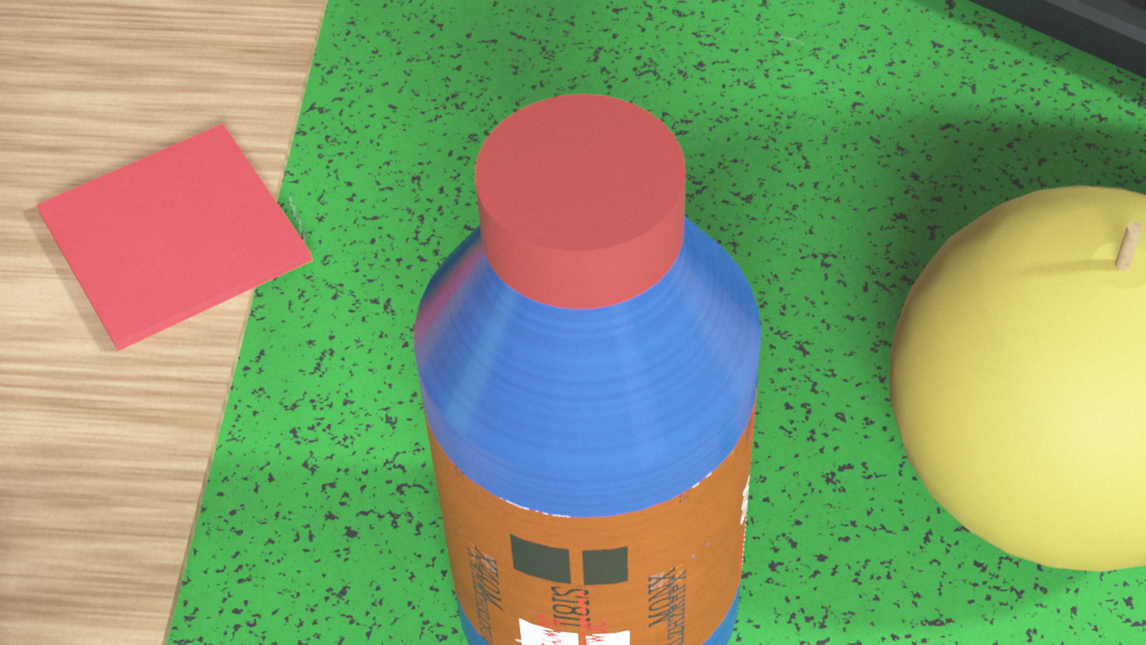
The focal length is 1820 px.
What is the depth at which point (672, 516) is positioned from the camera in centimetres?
28.8

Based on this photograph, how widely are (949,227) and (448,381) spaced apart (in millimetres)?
170

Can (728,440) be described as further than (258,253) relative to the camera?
No

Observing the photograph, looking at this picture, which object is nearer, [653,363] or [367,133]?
[653,363]

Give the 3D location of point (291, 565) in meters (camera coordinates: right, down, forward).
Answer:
(-0.056, 0.048, 0.362)

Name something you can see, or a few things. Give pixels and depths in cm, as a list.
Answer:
- bottle [589, 390]: 26.7 cm

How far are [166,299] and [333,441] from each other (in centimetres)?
5.2

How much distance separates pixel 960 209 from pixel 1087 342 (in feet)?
0.35

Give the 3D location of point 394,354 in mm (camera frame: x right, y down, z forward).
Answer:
(-39, 7, 393)

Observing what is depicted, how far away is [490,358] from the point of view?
27.1 cm

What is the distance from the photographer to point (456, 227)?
41.4 cm

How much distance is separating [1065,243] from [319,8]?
212 millimetres

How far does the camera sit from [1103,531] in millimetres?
318

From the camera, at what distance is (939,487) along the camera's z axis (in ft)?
1.10

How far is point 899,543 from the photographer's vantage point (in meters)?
0.36

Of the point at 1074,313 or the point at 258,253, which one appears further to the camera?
the point at 258,253

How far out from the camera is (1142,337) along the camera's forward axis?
309 millimetres

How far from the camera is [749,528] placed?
0.36m
